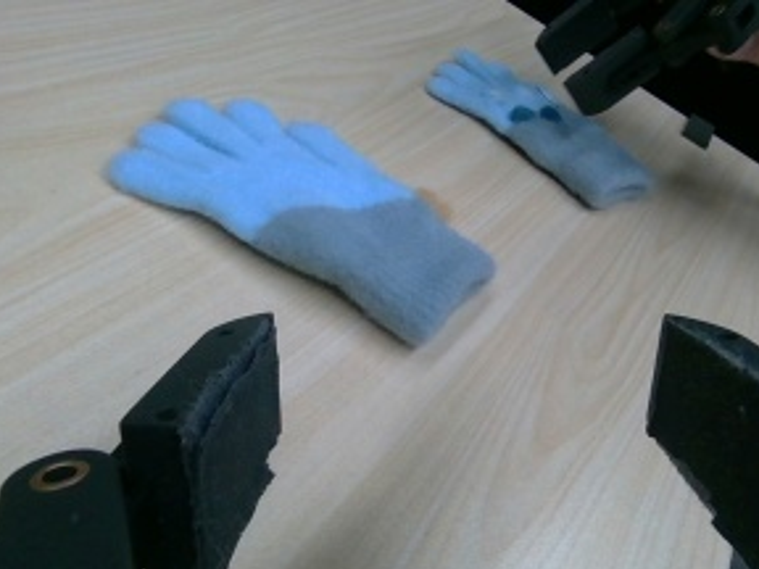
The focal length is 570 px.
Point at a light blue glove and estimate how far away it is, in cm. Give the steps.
Location: (565, 140)
Edge pixels: (448, 61), (639, 197)
Size in the image = √((639 - 448)² + (197 - 61)²) = 234 px
Physical size ≈ 13.3 cm
Depth = focal length · physical size / size in the image = 570 · 13.3 / 234 = 32.4 cm
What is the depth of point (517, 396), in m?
0.193
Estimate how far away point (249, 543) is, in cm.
13.4
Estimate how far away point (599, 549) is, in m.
0.166
